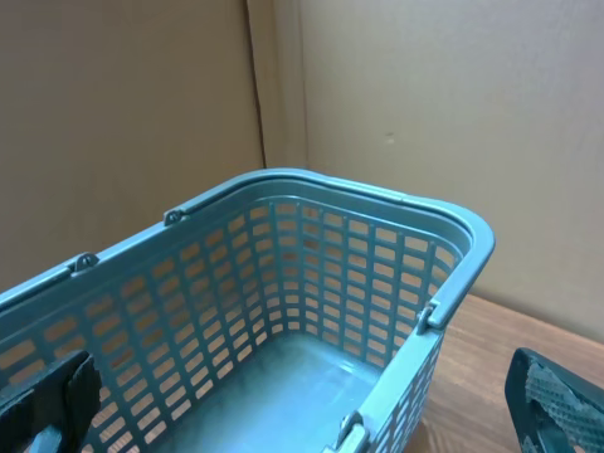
Does point (78, 252) fall at a range of less than 48 in from the camera?
A: No B: Yes
Answer: B
I want to know how far point (137, 98) is from the camera.
A: 13.6 in B: 21.9 in
Answer: B
Which one is farther, camera-wise: point (235, 86) or point (315, 420)?
A: point (315, 420) B: point (235, 86)
Answer: B
Point (464, 364) is how far from the camera?
A: 8.3 in B: 11.6 in C: 16.3 in D: 22.8 in
Answer: D
From the camera, how far is point (337, 37)?
A: 46.9 in B: 26.4 in C: 14.8 in D: 8.3 in
Answer: B
What's the z-distance of point (218, 74) from the camera?
A: 39.7 in B: 25.3 in
Answer: B
So how far is point (235, 86) from point (218, 74)?
A: 1.6 in B: 0.9 in C: 0.5 in D: 0.3 in
Answer: A
